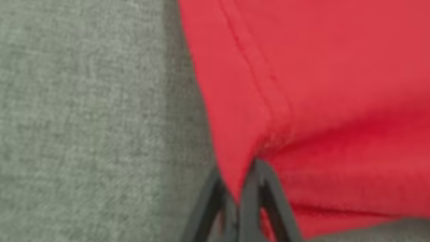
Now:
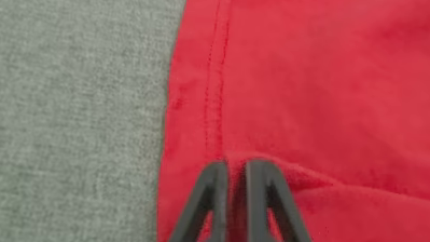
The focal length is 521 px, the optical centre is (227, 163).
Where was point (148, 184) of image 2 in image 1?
[140, 68]
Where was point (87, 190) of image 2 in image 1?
[80, 70]
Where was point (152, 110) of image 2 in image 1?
[140, 3]
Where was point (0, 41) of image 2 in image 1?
out of view
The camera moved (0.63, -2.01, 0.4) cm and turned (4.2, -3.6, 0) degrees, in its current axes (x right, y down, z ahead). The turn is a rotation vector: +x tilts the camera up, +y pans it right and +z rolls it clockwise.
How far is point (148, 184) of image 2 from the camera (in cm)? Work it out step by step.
In image 1: (140, 68)
Lens distortion: small
Without the rotation = (140, 68) rotated by (-4.2, 3.6, 0) degrees = (174, 108)
Parallax in y = 108 - 184 = -76 px
Pixels from centre = 108 - 163 = -55 px
Depth = (focal length · move down - pixels from centre · move ahead) / parallax = (521 · (-2.01) - (-55) · 0.4) / (-76) = (-1047.21 - (-22)) / (-76) = -1025.21 / (-76) = 13.5 cm
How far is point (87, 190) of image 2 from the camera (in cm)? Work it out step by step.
In image 1: (80, 70)
Lens distortion: small
Without the rotation = (80, 70) rotated by (-4.2, 3.6, 0) degrees = (116, 110)
Parallax in y = 110 - 190 = -80 px
Pixels from centre = 110 - 163 = -53 px
Depth = (focal length · move down - pixels from centre · move ahead) / parallax = (521 · (-2.01) - (-53) · 0.4) / (-80) = (-1047.21 - (-21.2)) / (-80) = -1026.01 / (-80) = 12.8 cm
